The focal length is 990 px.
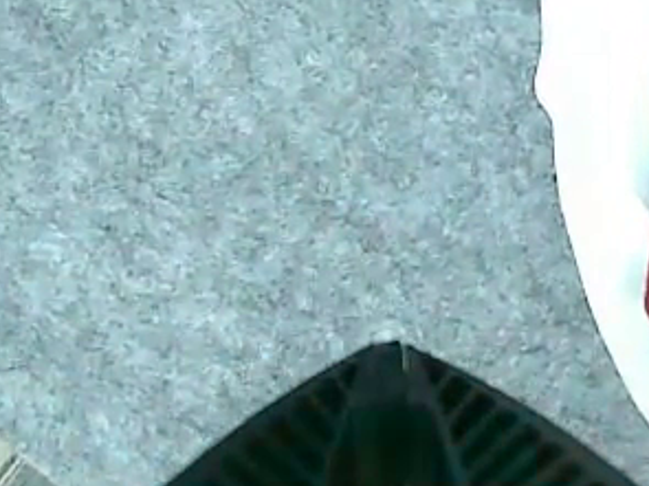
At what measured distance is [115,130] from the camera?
23.3 cm

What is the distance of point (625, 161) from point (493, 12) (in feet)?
0.157

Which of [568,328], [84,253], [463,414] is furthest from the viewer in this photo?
[84,253]

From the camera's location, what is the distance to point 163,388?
245 mm

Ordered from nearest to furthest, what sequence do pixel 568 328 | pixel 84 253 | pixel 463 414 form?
pixel 463 414 → pixel 568 328 → pixel 84 253

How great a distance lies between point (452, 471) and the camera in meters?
0.106

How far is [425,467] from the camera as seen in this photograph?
0.386 ft

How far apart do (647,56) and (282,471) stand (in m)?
0.103

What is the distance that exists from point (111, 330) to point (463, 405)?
144 mm

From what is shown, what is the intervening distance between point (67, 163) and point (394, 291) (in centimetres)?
8.1

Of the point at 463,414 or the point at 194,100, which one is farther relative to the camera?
the point at 194,100

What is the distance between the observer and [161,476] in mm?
251

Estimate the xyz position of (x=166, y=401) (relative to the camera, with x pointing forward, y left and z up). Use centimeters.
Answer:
(24.6, 3.7, -3.7)

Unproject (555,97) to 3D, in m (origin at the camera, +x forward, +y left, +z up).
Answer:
(0.192, -0.046, 0.029)

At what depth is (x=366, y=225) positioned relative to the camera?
0.732ft

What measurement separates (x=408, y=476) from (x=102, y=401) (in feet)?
0.467

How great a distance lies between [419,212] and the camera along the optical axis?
0.219 m

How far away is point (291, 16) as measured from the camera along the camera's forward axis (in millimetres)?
217

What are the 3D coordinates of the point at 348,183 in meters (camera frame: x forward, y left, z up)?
(0.222, -0.005, 0.013)

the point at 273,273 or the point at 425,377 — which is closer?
the point at 425,377

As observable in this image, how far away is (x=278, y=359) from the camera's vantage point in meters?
0.236

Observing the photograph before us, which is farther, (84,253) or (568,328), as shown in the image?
(84,253)

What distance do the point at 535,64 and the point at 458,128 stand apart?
0.071 feet
